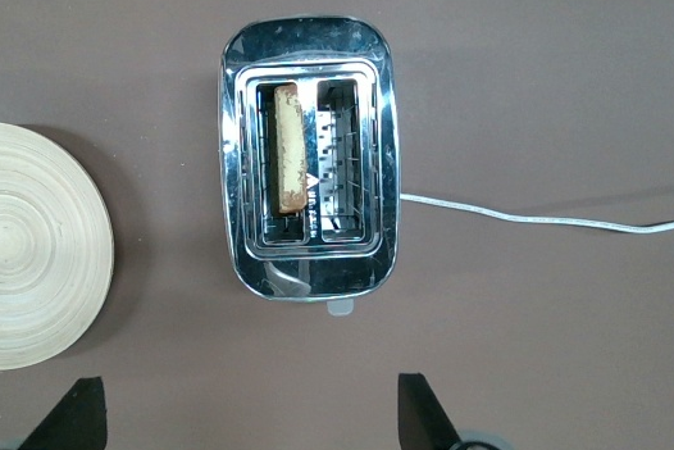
Horizontally speaking, is the toaster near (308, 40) right of the tool tip? Write 1 for yes and 0 for no. 1
For the hand to aim right at the toaster, up or down according to its camera? up
how much further forward from the jaw tips to the toaster 272 mm
